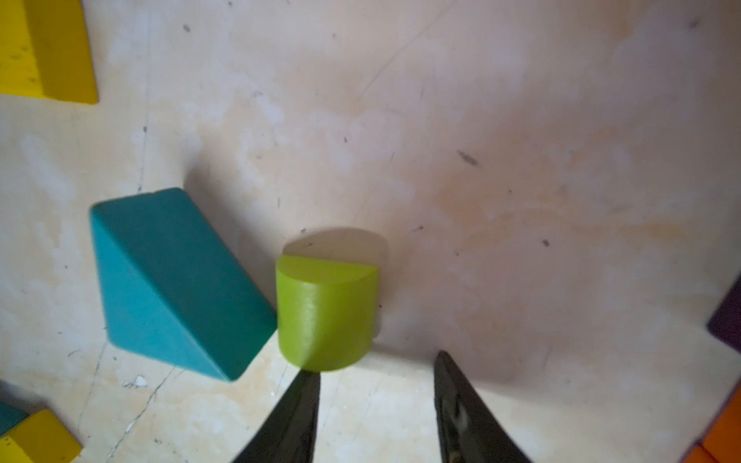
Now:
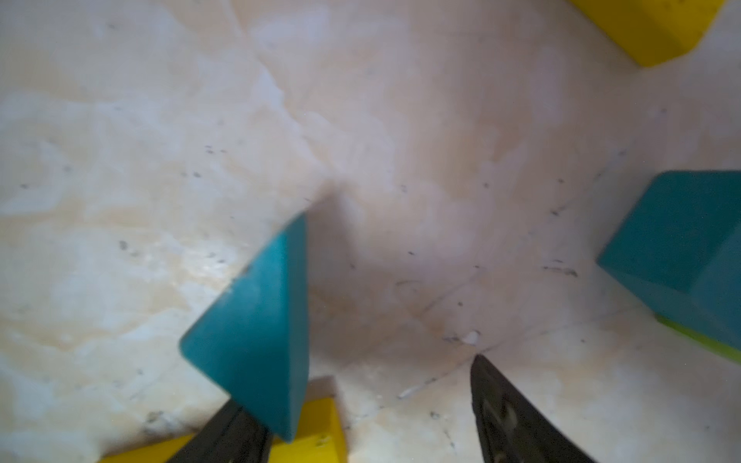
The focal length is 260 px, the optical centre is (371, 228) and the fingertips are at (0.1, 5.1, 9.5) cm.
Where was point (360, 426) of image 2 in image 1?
[117, 454]
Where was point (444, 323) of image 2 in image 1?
[115, 374]
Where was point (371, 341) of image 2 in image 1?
[83, 397]
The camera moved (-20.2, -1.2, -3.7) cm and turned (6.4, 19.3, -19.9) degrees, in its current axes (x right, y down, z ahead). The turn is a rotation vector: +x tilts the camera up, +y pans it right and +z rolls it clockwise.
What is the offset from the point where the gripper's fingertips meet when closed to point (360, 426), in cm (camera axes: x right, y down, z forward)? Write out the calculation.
In image 1: (117, 454)
Lens distortion: small
With the camera's turn undone = (117, 454) rotated by (-6.4, -19.3, 19.9) degrees = (-402, 499)
Shift in x = -402 - 360 = -762 px
Pixels from centre = -402 - 371 = -773 px
Depth = (focal length · move right - pixels from centre · move ahead) / shift = (260 · (-20.2) - (-773) · (-3.7)) / (-762) = (-5252 - 2860.1) / (-762) = -8112.1 / (-762) = 10.6 cm
Right of the camera ≈ -0.4 cm
Down from the camera ≈ 7.5 cm
Offset = (right, down, depth) - fingertips = (-0.4, 7.5, 10.6) - (0.1, 5.1, 9.5) = (-0.5, 2.4, 1.1) cm
Between the fingers? no
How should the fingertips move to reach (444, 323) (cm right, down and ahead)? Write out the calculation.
In image 1: (115, 374)
Lens distortion: small
With the camera's turn undone = (115, 374) rotated by (-6.4, -19.3, 19.9) degrees = (-291, 337)
Shift in x = -291 - 444 = -735 px
Pixels from centre = -291 - 371 = -662 px
Depth = (focal length · move right - pixels from centre · move ahead) / shift = (260 · (-20.2) - (-662) · (-3.7)) / (-735) = (-5252 - 2449.4) / (-735) = -7701.4 / (-735) = 10.5 cm
Right of the camera ≈ 2.9 cm
Down from the camera ≈ 3.6 cm
Offset = (right, down, depth) - fingertips = (2.9, 3.6, 10.5) - (0.1, 5.1, 9.5) = (2.8, -1.5, 1.0) cm
Between the fingers? no
